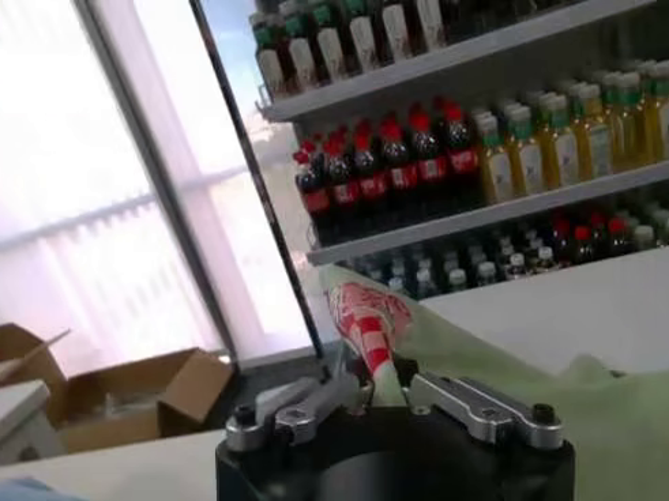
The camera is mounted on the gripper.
1. Estimate the distance from the camera to the shirt @ (638,429).
11.6 inches
2. For the spot at pixel (389,57) and the spot at pixel (275,293), whose distance to the camera is larger?
the spot at pixel (275,293)
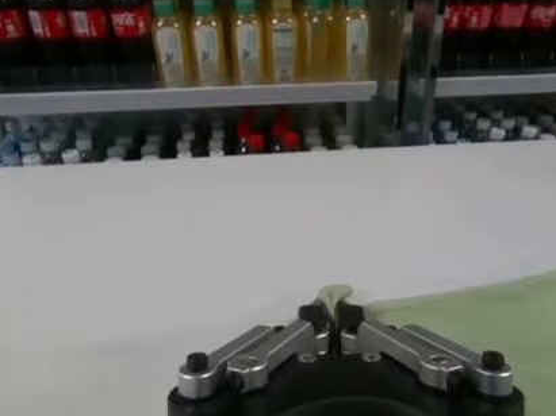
3. Estimate the distance from the camera to the spot at pixel (46,127).
42.3 inches
4. For the spot at pixel (338,33) and the spot at pixel (45,277), whose distance to the camera is larger?
the spot at pixel (338,33)
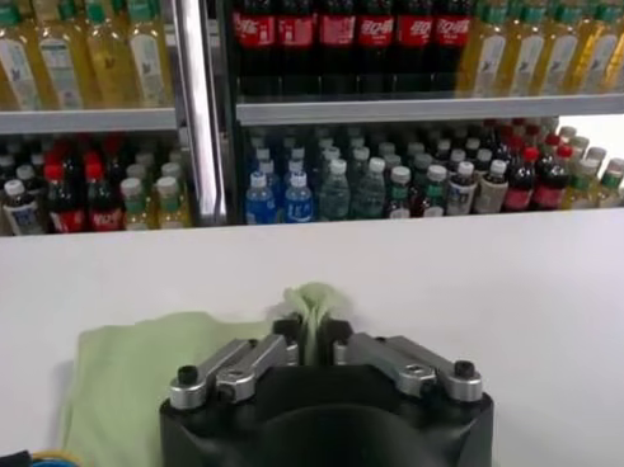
5. Estimate the distance from the camera to the spot at pixel (528,20).
29.9 inches
6. For the spot at pixel (618,105) and the spot at pixel (187,20), whose distance to the camera is larger?
the spot at pixel (618,105)
